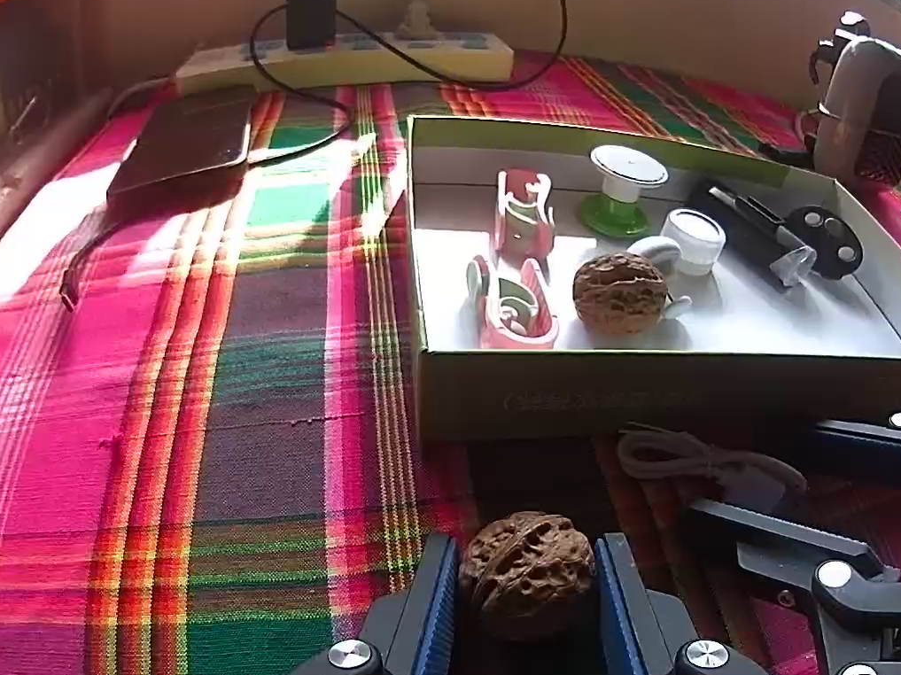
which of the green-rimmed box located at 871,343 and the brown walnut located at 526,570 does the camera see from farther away The green-rimmed box is farther.
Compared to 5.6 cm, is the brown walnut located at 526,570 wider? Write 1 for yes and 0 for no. 0
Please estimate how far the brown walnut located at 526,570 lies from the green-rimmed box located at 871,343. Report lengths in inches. That's roughly 8 in.
